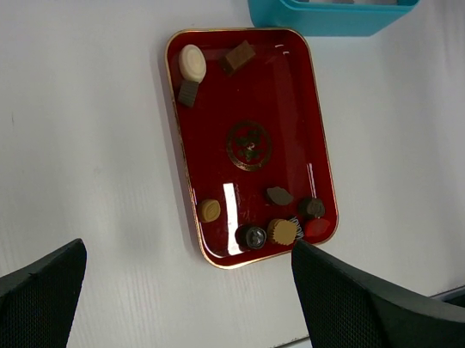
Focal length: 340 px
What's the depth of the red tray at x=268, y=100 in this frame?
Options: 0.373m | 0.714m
0.373m
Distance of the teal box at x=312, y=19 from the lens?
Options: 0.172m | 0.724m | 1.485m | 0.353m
0.353m
